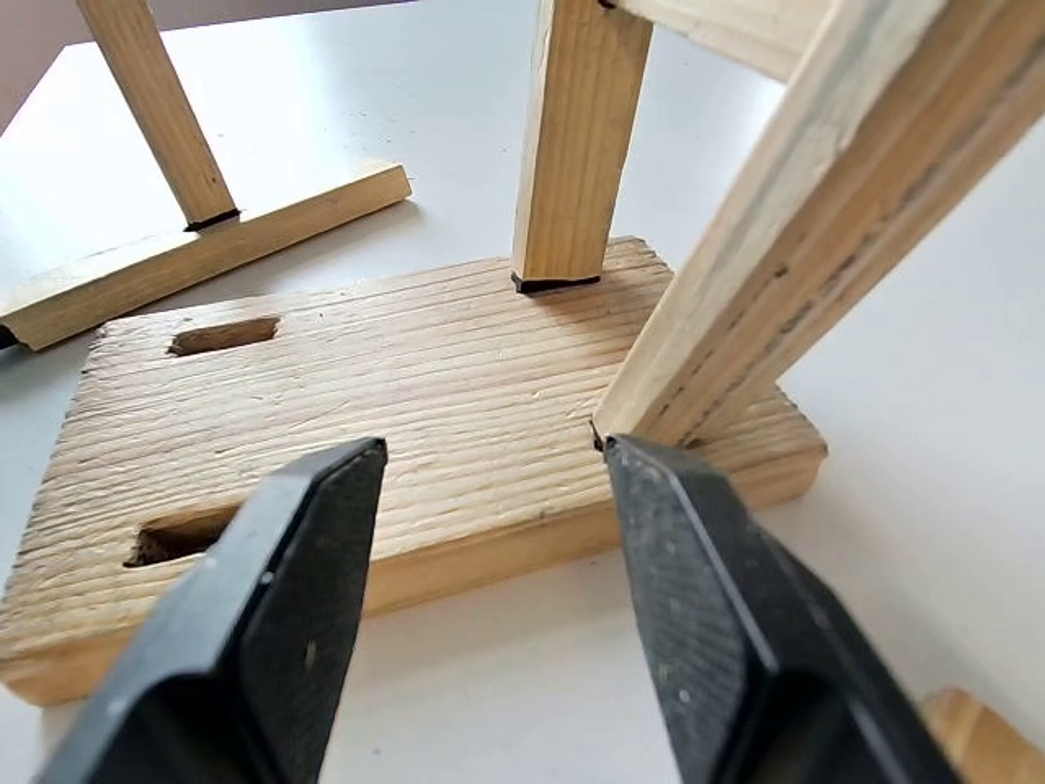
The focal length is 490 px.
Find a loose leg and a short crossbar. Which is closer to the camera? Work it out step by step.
Loose leg: at (214, 252), depth: about 24.7 cm
Short crossbar: at (155, 98), depth: about 21.3 cm
Comparison: 21.3 < 24.7
Closer: short crossbar
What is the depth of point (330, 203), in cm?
26.9
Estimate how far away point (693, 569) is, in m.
0.07
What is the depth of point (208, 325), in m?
0.18
